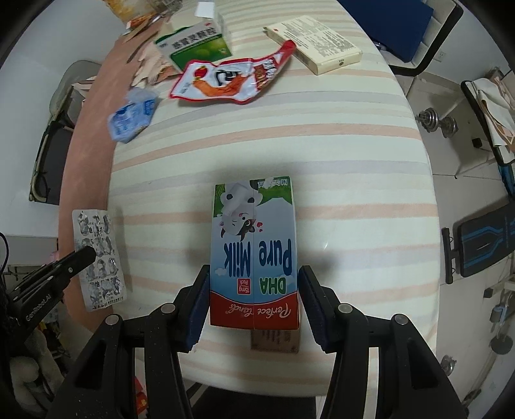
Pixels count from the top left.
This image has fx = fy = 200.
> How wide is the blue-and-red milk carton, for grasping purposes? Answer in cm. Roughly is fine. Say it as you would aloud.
Five centimetres.
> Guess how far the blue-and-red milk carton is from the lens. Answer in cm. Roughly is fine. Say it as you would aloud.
Ten centimetres.
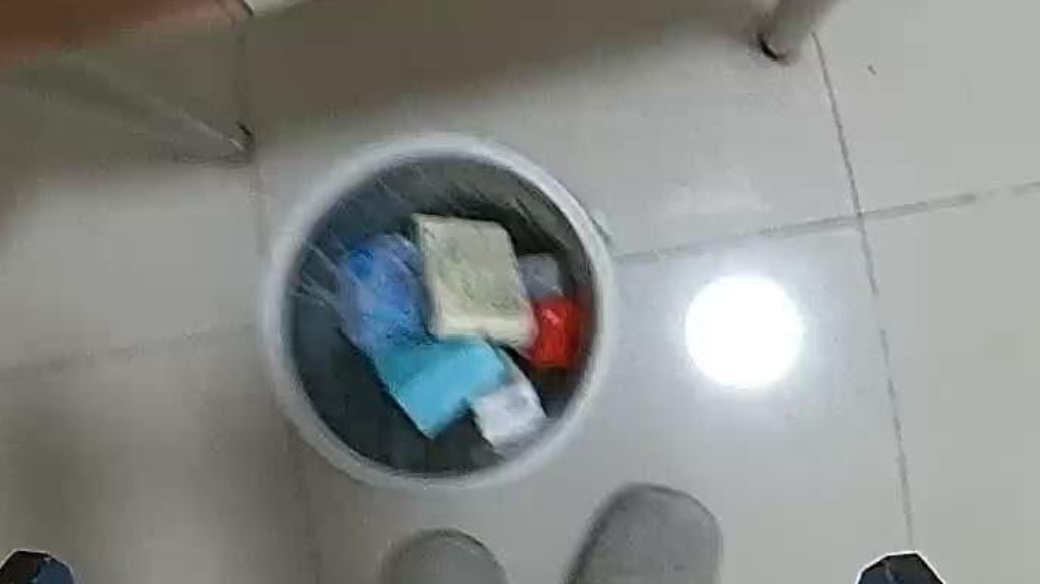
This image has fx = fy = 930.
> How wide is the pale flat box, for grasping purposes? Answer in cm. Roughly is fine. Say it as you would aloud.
Eight centimetres.
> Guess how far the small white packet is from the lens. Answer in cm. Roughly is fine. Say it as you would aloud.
Sixty-seven centimetres.
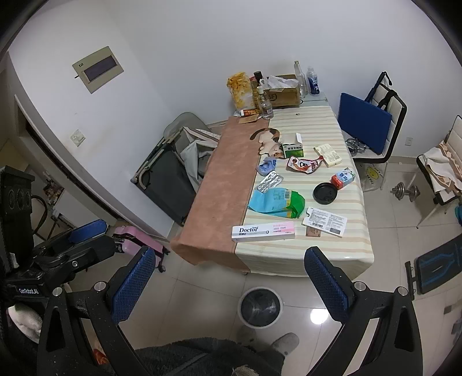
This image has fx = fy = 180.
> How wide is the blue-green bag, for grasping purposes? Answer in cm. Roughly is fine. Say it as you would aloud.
Ten centimetres.
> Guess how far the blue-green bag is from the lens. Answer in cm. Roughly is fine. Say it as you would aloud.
Sixty centimetres.
